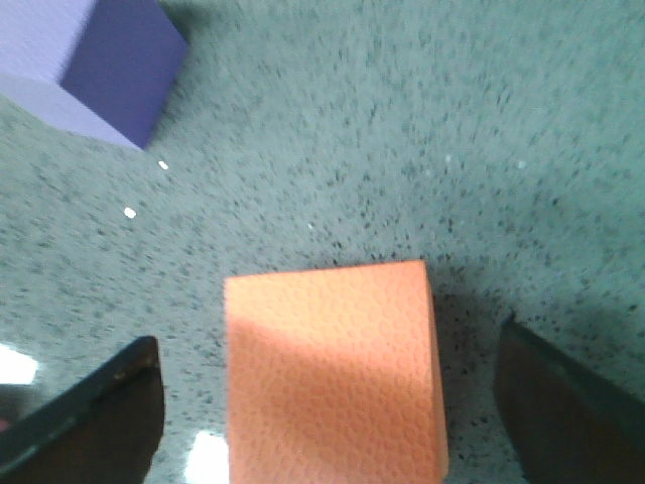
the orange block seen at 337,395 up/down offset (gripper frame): Down by 1.4 centimetres.
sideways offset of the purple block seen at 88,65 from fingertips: Left by 9.5 centimetres.
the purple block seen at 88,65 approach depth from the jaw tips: 10.8 centimetres.
